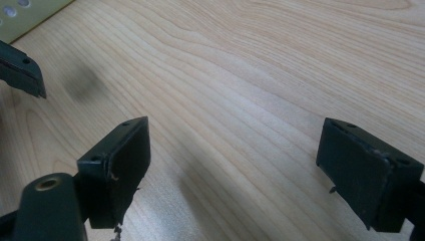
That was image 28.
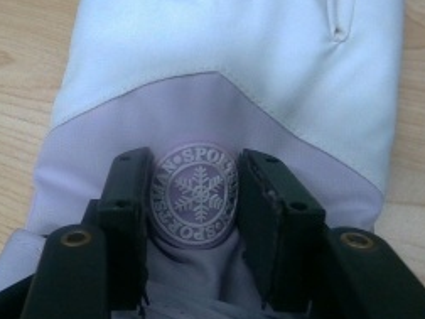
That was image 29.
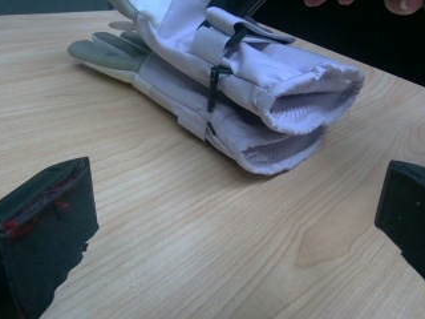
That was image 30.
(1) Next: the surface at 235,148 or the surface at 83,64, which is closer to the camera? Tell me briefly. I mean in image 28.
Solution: Should be the surface at 235,148.
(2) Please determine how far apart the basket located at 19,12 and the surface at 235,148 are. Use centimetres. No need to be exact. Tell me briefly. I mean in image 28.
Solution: roughly 24 centimetres
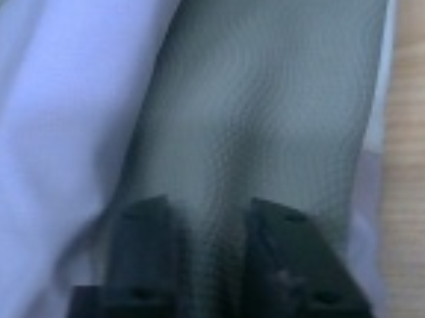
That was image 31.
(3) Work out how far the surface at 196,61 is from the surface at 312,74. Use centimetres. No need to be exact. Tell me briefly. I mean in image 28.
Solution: It's about 8 centimetres.
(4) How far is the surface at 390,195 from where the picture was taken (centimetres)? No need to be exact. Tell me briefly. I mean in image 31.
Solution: Looks like 15 centimetres.
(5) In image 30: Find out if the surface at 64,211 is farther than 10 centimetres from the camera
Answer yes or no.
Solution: no
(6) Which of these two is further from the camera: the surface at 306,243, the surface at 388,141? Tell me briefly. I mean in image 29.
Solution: The surface at 388,141, by depth.
